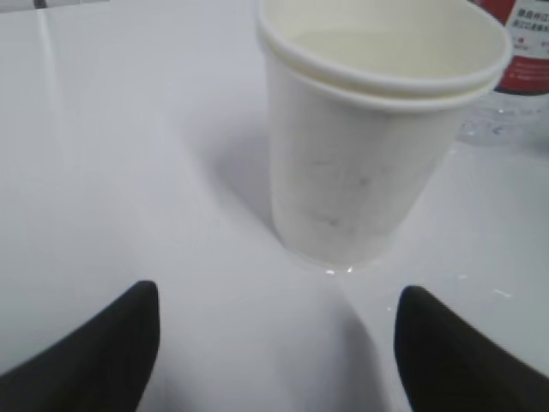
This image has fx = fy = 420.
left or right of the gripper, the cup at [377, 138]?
Pretty sure it's right.
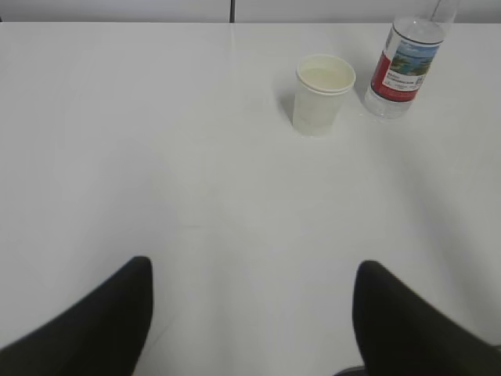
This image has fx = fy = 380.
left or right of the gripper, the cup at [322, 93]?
Pretty sure it's right.
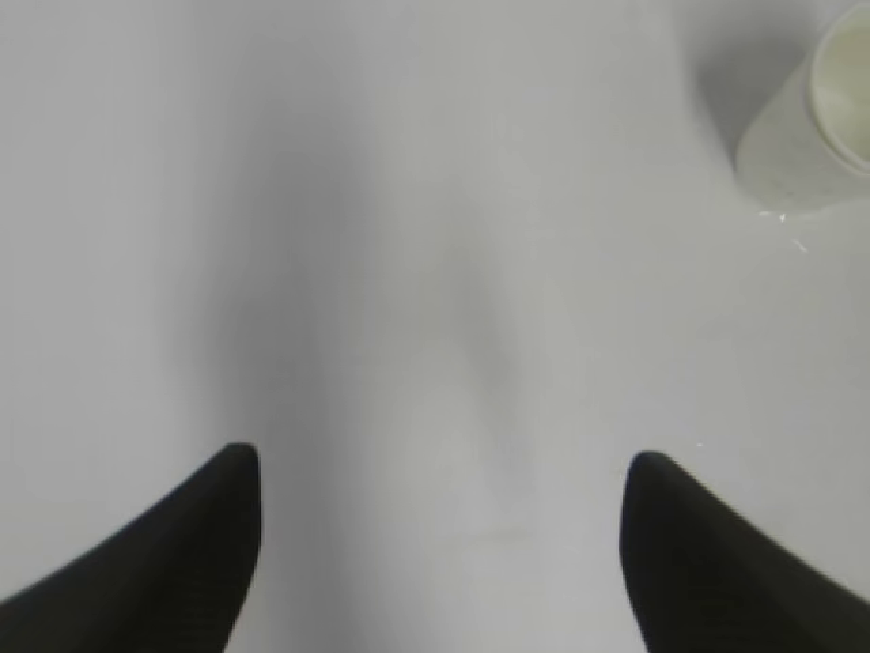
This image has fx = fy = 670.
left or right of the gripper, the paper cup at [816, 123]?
Pretty sure it's right.
